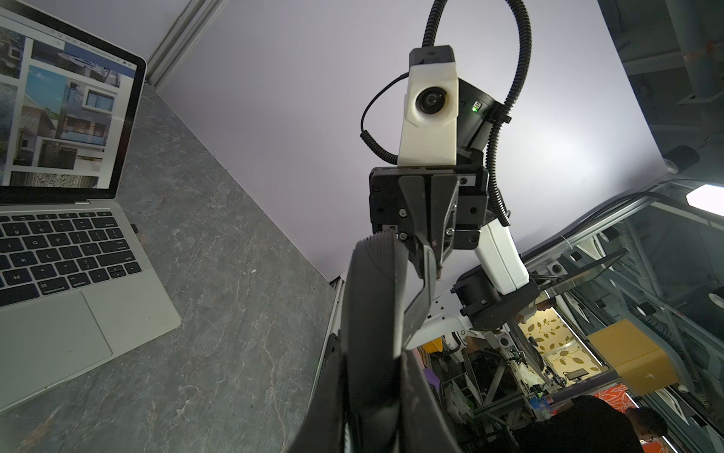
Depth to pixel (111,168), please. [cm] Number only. 37.6
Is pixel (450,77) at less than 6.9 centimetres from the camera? nope
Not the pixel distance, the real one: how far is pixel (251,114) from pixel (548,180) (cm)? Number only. 82.8
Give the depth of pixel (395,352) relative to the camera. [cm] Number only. 6.8
